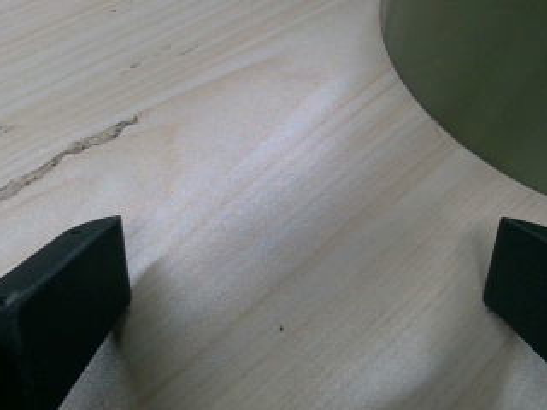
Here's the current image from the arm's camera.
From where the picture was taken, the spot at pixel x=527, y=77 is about 8.9 cm away.
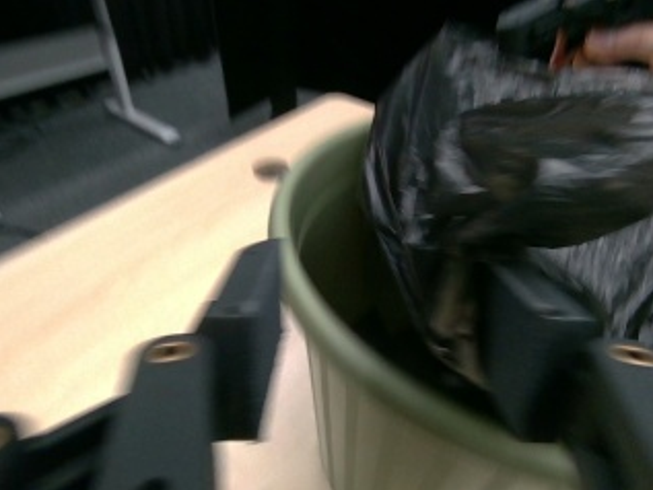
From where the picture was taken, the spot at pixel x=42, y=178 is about 164.4 cm away.
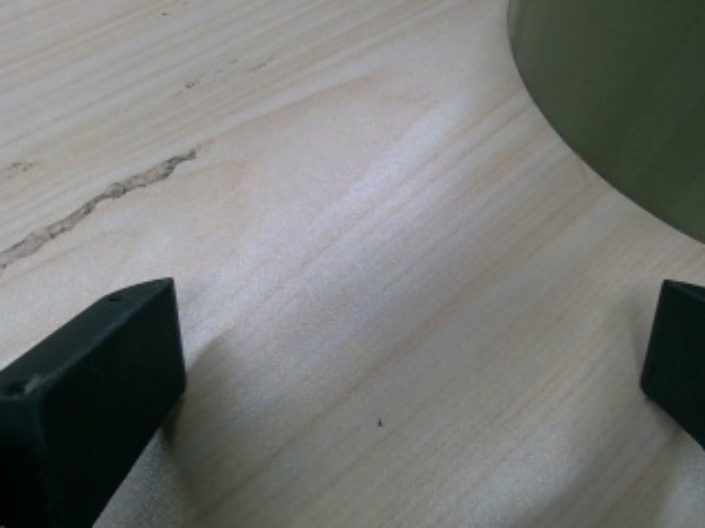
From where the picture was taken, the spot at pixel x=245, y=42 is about 14.2 cm away.
